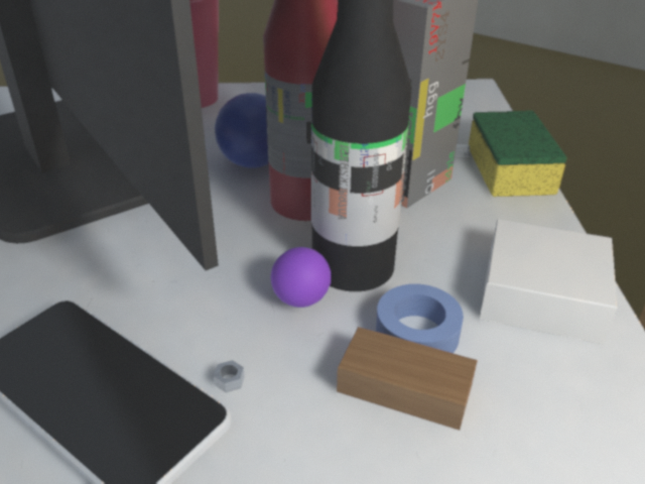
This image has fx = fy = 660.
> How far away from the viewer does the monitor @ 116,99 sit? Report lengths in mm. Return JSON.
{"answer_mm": 384}
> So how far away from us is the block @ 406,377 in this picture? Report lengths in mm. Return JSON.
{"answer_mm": 369}
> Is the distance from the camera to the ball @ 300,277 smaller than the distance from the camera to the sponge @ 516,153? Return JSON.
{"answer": true}
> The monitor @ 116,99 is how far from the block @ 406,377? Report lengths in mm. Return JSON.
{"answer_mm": 231}
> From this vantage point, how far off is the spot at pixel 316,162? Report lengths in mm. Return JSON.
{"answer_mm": 414}
